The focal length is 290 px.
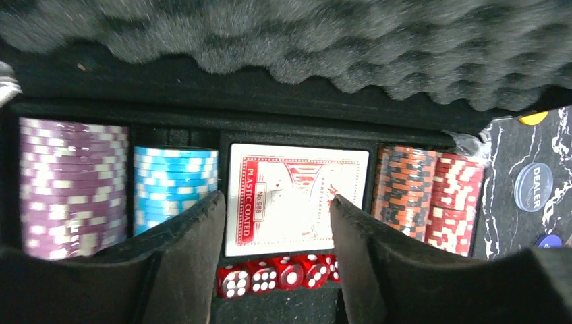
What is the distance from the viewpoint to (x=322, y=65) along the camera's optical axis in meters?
0.136

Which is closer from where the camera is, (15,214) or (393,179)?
(15,214)

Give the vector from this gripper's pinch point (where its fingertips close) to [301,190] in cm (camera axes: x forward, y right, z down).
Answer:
(2.8, 1.5, -0.2)

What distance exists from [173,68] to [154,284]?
0.316ft

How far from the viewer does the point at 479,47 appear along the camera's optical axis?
130mm

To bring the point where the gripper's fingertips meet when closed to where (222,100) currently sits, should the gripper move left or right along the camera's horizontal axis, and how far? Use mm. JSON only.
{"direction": "left", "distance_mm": 26}

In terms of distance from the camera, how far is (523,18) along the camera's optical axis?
10.6 cm

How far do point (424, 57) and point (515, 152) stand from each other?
0.215m

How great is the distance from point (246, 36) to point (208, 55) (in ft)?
0.065

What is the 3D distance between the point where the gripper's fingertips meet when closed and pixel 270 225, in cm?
3.1

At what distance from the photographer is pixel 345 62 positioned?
136mm

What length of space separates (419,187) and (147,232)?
0.519 feet

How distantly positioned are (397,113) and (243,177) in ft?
0.328

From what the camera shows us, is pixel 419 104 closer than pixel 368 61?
No

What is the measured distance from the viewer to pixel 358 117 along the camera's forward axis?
0.556 ft

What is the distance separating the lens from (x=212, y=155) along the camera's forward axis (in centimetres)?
14.1

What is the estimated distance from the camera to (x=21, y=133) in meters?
0.117

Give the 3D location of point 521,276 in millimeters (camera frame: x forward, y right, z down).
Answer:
(35, 29, 14)

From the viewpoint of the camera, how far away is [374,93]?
0.166 metres

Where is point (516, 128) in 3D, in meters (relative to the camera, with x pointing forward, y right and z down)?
(0.274, 0.224, -0.035)

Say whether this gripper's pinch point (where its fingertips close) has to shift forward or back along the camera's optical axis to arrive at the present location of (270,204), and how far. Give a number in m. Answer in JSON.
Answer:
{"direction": "forward", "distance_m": 0.023}

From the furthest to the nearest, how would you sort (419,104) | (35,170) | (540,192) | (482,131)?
(540,192), (482,131), (419,104), (35,170)

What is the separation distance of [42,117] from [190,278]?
0.304 ft

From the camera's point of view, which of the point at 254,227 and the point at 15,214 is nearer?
the point at 15,214

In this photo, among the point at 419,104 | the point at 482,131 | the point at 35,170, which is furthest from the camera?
the point at 482,131

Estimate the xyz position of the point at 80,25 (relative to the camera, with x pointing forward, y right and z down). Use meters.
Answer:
(0.104, -0.073, -0.050)

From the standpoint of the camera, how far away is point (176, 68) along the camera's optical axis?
13.0 cm
